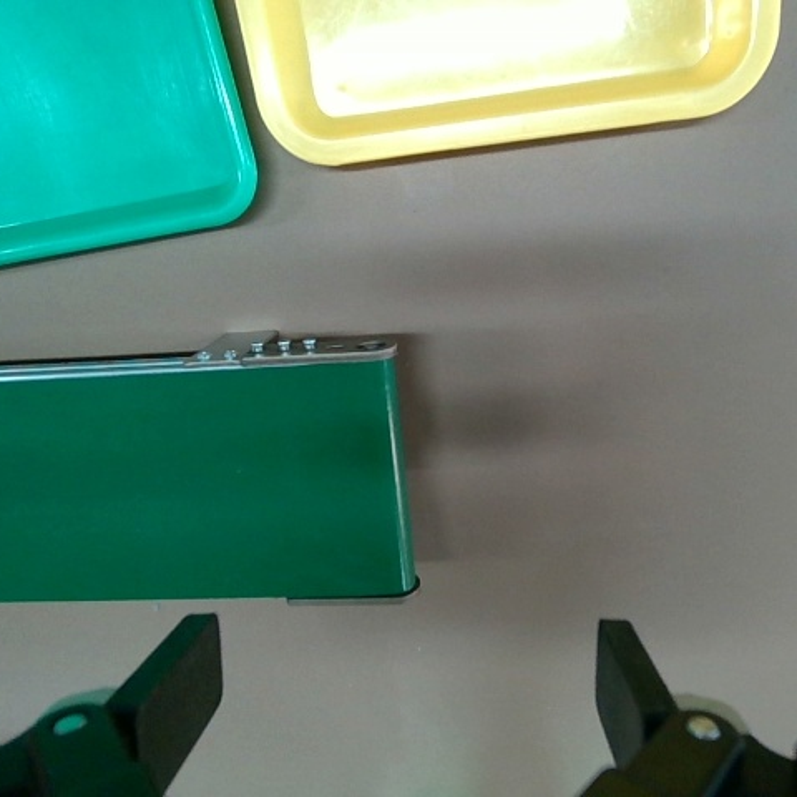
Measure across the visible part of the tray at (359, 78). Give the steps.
Real span ≈ 25.8 cm
Opposite edges: (253, 82), (756, 82)
Span in pixels = 756 - 253 = 503 px
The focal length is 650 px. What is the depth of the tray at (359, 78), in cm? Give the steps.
Distance from the camera = focal length * real span / span in pixels = 650 * 25.8 / 503 = 33.3 cm
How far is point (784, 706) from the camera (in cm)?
49.8
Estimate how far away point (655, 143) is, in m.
0.359
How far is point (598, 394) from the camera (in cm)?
41.4
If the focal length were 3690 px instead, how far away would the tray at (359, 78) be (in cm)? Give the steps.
Distance from the camera = focal length * real span / span in pixels = 3690 * 25.8 / 503 = 189.3 cm
